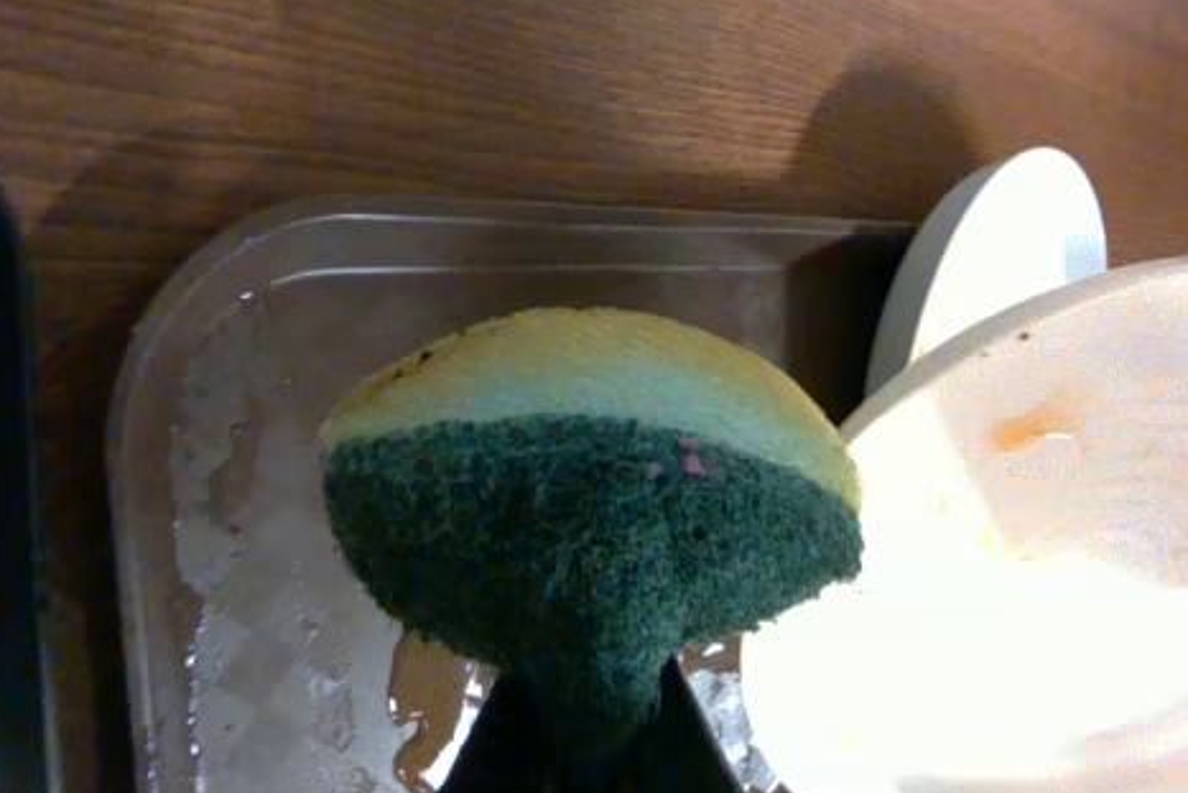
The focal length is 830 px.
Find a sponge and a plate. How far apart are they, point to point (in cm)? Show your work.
Sponge: pixel (592, 478), depth ≈ 7.9 cm
Plate: pixel (1110, 651), depth ≈ 23.8 cm
Gap in the image plane ≈ 16.5 cm
Depth gap = 23.8 − 7.9 = 15.9 cm
Straight-line distance = √(gap in the image plane² + depth gap²) = √(16.5² + 15.9²) = 22.9 cm
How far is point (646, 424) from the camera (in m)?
0.083
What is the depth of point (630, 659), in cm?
7.7
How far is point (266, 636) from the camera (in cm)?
17.7
